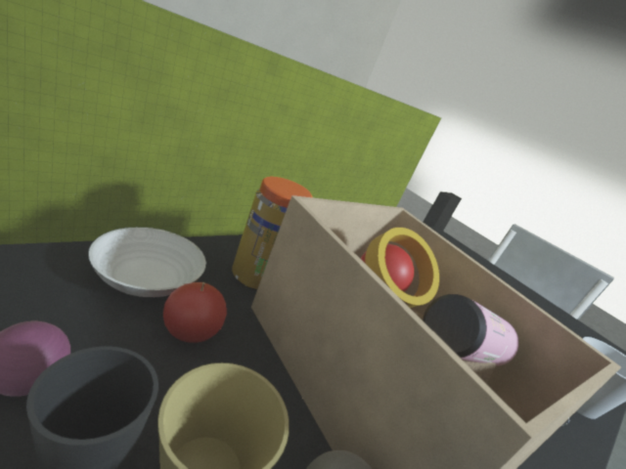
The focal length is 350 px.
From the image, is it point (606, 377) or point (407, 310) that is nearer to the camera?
point (407, 310)

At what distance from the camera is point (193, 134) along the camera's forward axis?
659 mm

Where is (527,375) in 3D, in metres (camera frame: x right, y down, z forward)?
(0.232, 0.153, 0.383)

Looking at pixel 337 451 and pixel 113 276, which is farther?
pixel 113 276

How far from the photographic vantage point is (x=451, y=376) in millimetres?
245

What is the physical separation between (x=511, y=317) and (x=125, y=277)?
1.499 feet

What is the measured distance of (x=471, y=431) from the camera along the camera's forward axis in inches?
9.17

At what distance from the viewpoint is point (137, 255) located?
0.47m

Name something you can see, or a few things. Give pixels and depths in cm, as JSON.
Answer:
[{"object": "cup", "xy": [91, 408], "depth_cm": 25.6}, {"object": "can", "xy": [471, 329], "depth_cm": 28.4}, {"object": "ball", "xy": [28, 355], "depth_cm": 26.4}]

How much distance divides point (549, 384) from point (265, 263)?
1.154ft

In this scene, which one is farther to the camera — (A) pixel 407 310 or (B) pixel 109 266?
(B) pixel 109 266

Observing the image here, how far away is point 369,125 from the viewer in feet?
3.06

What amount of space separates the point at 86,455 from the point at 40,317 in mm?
219

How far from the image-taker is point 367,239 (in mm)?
516

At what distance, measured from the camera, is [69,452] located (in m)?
0.19

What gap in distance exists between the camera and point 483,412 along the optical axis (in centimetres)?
22.7

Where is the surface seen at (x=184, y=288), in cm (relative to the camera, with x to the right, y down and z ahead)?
(-13.7, 5.8, 37.7)

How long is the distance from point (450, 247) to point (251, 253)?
0.26 metres
